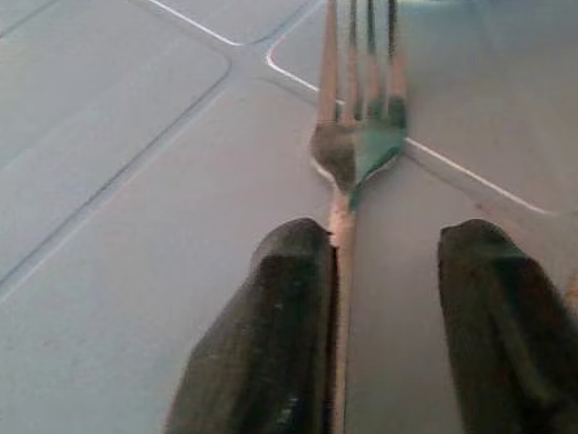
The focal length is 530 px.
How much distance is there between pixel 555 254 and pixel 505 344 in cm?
3.9

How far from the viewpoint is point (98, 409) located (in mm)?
102

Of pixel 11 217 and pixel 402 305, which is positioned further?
pixel 11 217

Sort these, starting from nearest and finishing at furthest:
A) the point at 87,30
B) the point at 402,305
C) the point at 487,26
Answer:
1. the point at 402,305
2. the point at 487,26
3. the point at 87,30

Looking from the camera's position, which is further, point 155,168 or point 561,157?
point 155,168

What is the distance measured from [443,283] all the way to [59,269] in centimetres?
8.6

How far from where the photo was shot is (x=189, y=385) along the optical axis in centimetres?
6.7

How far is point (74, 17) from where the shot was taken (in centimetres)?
19.6

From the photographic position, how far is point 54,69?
178mm

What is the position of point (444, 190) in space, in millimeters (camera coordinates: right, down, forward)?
(34, -6, 111)

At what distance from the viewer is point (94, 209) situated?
5.29 inches

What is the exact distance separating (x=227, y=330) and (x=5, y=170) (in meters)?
0.11

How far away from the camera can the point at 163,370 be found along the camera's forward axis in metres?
0.10

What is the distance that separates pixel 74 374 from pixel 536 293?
0.09 meters

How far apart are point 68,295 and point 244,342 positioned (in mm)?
67

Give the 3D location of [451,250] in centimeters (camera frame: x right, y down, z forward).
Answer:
(2.9, 0.6, 9.4)

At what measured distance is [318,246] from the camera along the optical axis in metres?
0.09

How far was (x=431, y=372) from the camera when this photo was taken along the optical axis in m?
0.09

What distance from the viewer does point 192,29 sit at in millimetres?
172

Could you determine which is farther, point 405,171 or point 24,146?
point 24,146

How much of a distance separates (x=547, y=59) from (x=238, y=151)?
0.08 m

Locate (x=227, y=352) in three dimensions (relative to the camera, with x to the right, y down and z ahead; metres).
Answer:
(-0.008, 0.017, 0.068)

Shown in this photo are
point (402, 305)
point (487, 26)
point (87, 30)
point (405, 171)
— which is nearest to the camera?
point (402, 305)
